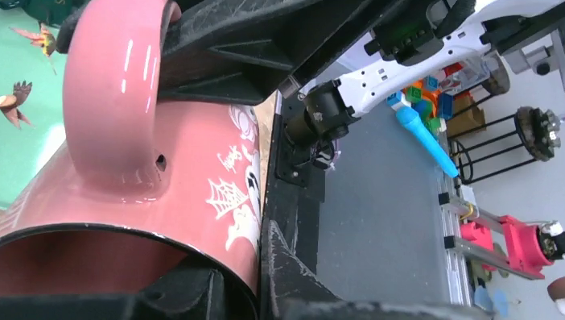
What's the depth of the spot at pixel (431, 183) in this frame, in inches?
35.4
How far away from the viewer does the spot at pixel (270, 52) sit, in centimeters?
13.9
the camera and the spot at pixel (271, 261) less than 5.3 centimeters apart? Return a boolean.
false
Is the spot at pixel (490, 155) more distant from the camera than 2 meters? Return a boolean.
true
